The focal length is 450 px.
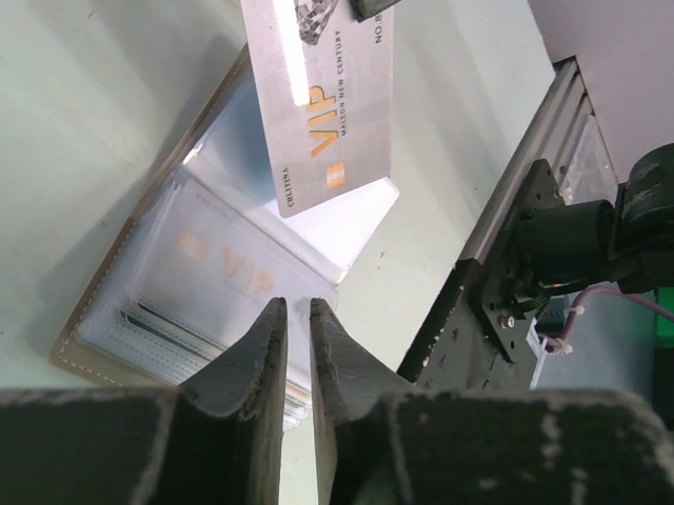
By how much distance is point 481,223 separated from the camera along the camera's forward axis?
0.366m

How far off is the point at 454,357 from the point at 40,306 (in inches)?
9.71

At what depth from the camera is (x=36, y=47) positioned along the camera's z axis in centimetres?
14.9

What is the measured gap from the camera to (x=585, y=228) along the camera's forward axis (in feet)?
1.117

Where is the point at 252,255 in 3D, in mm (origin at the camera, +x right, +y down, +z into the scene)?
(-35, 1, 181)

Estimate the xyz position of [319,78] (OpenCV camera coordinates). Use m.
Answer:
(-0.006, -0.059, 0.153)

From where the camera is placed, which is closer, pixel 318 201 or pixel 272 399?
pixel 272 399

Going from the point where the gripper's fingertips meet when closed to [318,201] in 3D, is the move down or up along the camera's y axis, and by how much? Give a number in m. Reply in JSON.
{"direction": "up", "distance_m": 0.039}

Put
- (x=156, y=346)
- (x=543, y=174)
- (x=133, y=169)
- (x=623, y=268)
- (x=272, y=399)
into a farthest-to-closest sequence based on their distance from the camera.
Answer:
1. (x=543, y=174)
2. (x=623, y=268)
3. (x=133, y=169)
4. (x=156, y=346)
5. (x=272, y=399)

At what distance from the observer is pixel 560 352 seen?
0.426 meters

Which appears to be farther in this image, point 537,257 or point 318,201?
point 537,257

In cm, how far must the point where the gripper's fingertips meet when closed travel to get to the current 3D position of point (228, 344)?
3.3

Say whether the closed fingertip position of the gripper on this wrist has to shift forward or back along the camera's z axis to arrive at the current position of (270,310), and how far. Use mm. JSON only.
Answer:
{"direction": "back", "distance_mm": 20}

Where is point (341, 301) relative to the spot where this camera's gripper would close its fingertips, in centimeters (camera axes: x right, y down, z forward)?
(1.5, 0.8, 9.2)

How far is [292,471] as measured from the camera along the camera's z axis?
0.205 metres

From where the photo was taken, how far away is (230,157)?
17.9 centimetres

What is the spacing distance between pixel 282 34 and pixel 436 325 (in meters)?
0.214

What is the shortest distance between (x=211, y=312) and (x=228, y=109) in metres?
0.080

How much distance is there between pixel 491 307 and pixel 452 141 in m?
0.126

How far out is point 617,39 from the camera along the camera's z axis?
54.1 cm

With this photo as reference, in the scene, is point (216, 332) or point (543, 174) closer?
point (216, 332)

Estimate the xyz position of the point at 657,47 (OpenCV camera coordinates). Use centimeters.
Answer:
(35.6, -22.8, 53.0)

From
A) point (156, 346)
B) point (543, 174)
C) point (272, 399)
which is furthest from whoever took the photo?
point (543, 174)

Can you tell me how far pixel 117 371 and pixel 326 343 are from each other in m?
0.090

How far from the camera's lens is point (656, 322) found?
26.66 inches

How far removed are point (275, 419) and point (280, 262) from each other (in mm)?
110

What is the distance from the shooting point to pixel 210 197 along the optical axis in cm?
17.3
